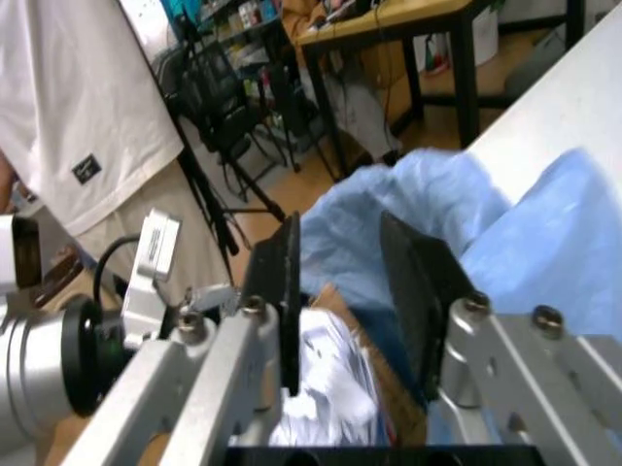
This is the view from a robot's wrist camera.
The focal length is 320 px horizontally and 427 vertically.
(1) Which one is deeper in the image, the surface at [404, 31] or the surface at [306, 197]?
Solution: The surface at [306, 197]
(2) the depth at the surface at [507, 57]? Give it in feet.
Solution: 7.2 ft
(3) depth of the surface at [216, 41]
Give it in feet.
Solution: 9.7 ft
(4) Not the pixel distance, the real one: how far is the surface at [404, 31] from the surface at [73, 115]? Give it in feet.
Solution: 3.3 ft
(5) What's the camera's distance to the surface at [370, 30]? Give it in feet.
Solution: 4.0 ft
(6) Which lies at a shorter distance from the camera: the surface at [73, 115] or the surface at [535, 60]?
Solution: The surface at [73, 115]
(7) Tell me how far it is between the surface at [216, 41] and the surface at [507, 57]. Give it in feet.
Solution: 8.0 ft
